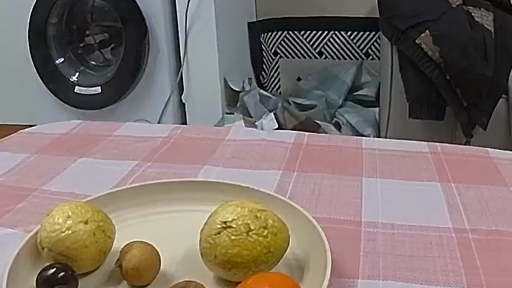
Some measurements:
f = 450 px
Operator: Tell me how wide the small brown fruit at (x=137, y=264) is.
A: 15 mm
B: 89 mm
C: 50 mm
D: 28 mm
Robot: D
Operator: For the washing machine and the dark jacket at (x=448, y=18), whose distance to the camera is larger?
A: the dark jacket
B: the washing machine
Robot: B
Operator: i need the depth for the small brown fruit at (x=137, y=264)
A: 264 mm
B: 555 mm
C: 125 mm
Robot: A
